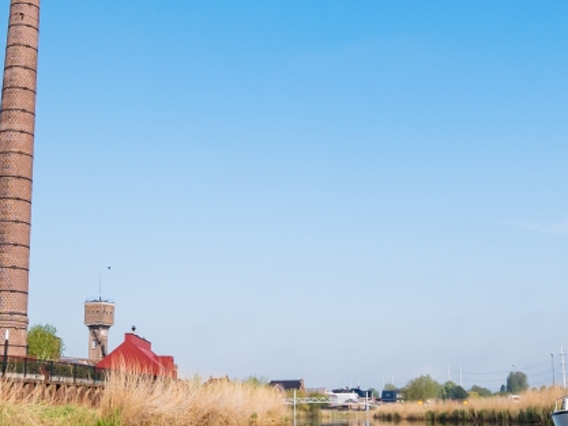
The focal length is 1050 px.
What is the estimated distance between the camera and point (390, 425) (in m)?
44.7

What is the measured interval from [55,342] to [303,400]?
64.5 ft

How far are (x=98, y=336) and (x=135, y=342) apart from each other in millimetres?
12997

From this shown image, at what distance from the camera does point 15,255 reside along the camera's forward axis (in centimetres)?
3195

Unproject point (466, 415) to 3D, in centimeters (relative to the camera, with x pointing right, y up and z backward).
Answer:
(792, -883, -4642)

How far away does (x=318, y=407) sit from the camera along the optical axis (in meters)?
58.3

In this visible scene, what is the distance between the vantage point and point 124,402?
2321 cm

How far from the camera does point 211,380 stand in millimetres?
27230

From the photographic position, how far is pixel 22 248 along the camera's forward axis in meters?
32.2

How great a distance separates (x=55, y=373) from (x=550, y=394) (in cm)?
1985

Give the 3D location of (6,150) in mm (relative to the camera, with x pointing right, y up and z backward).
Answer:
(-8711, 1968, -32563)

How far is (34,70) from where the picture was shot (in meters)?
33.7

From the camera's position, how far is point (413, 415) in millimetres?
51973

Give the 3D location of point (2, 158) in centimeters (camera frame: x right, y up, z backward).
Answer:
(-886, 172, -3263)

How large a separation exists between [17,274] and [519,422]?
2049 centimetres

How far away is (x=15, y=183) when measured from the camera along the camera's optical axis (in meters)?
32.4
